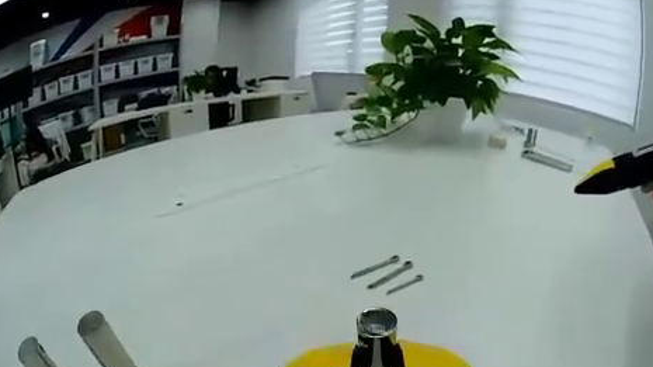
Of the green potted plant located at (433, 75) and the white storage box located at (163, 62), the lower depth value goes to the green potted plant.
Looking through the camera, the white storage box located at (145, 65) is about 3169 mm away.
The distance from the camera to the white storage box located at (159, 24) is 3076 mm.
